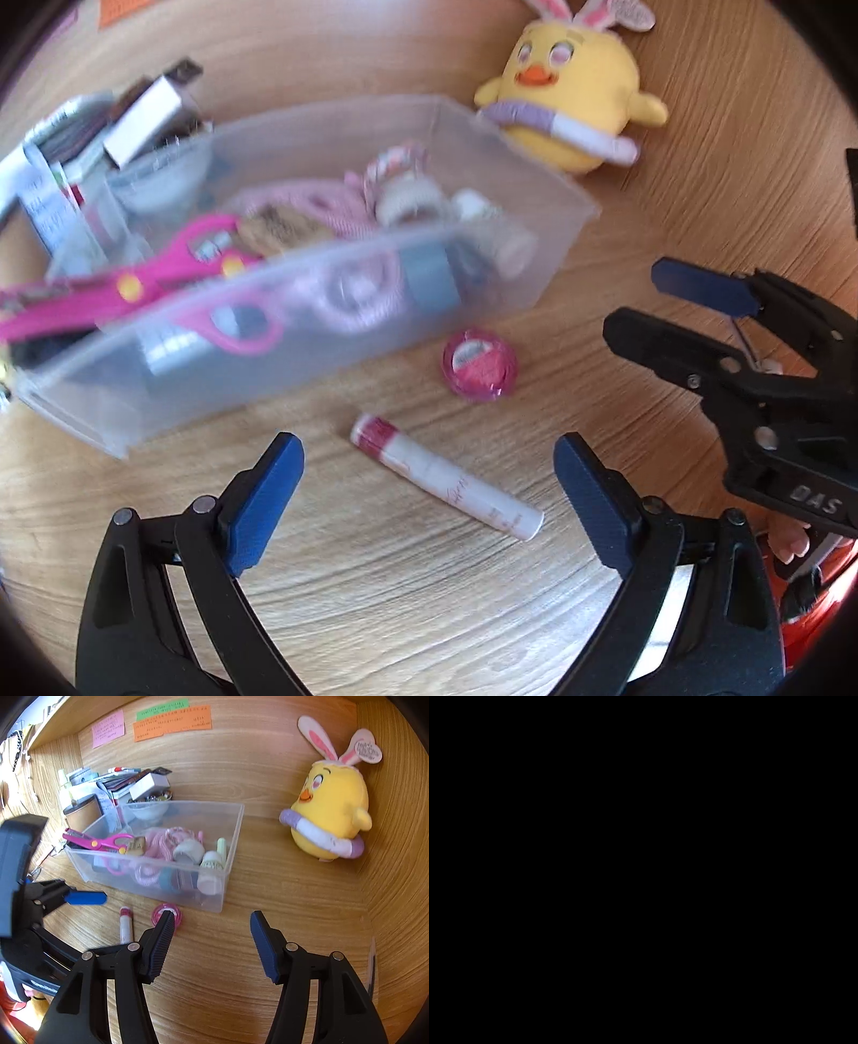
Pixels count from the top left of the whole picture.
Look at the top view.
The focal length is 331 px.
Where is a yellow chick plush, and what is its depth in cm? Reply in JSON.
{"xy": [568, 102], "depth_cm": 20.6}
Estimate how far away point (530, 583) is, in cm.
10.7
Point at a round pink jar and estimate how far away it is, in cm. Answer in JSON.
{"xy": [479, 365], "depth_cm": 15.0}
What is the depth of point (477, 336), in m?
0.162
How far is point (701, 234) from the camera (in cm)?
23.7
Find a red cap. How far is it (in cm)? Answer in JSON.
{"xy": [446, 476], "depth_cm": 11.7}
